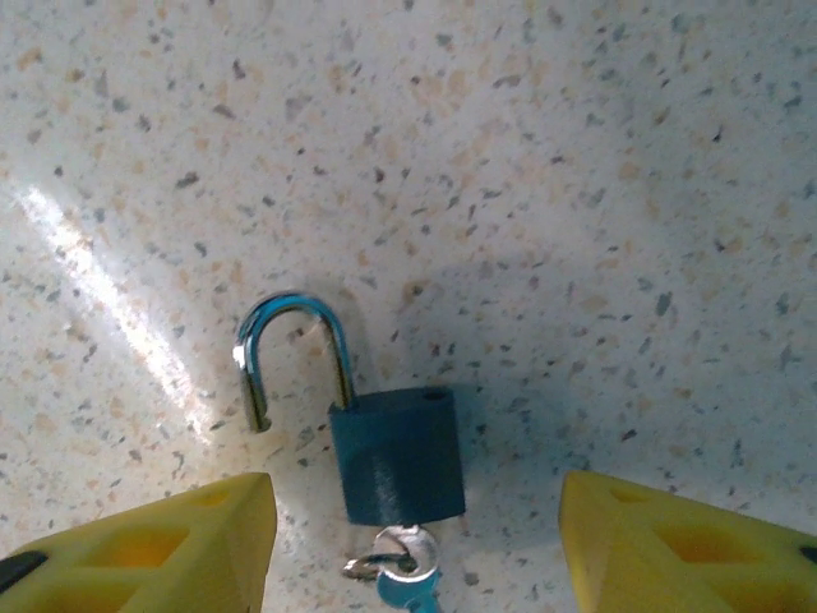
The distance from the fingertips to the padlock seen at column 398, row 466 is 0.007 meters.
